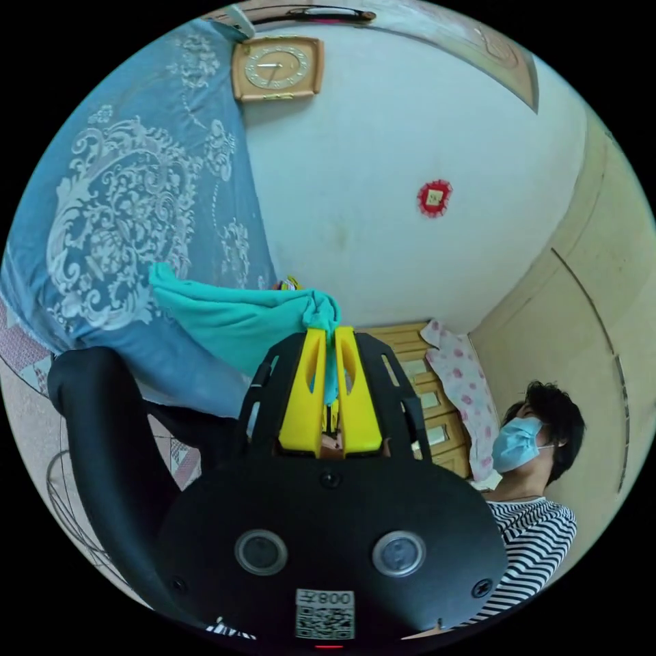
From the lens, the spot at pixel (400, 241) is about 185cm away.
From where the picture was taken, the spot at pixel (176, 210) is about 43cm away.
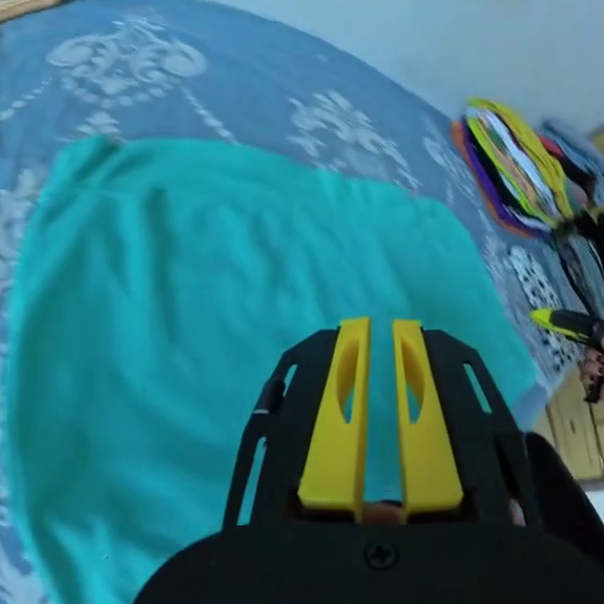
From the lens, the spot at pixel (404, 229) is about 58cm away.
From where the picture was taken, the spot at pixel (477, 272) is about 64cm away.
